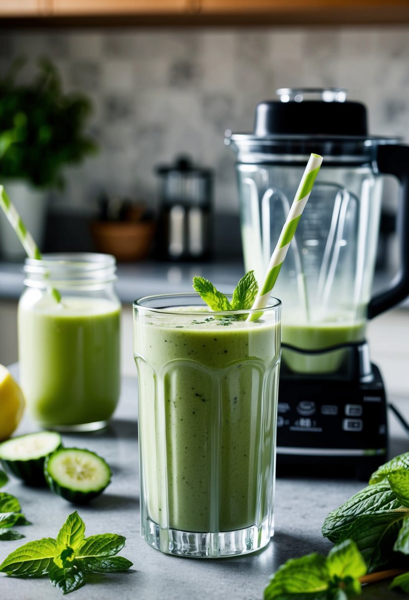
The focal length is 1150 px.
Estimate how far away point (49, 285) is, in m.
0.83
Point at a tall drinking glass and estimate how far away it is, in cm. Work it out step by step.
Pixel: (205, 425)
Edge pixels: (197, 295), (211, 556)
Size in the image = sqrt((211 - 197)^2 + (556 - 295)^2) = 261 px
True size: about 14.4 cm
Distance = focal length * true size / size in the image = 1150 * 14.4 / 261 = 63.4 cm
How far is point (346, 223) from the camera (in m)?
0.80
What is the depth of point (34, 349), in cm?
82.6
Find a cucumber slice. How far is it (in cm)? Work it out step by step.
Pixel: (77, 474)
Edge pixels: (44, 466), (110, 482)
Size in the image = sqrt((110 - 44)^2 + (482 - 466)^2) = 68 px
True size: about 4.1 cm
Distance = focal length * true size / size in the image = 1150 * 4.1 / 68 = 69.3 cm
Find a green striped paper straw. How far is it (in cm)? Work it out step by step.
Pixel: (286, 233)
Edge pixels: (253, 319), (317, 154)
Size in the image = sqrt((317 - 253)^2 + (319 - 154)^2) = 177 px
True size: about 9.7 cm
Distance = focal length * true size / size in the image = 1150 * 9.7 / 177 = 63.0 cm
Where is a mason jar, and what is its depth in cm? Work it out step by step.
Pixel: (69, 341)
Edge pixels: (69, 253), (71, 431)
Size in the image = sqrt((71 - 69)^2 + (431 - 253)^2) = 178 px
True size: about 12.8 cm
Distance = focal length * true size / size in the image = 1150 * 12.8 / 178 = 82.7 cm
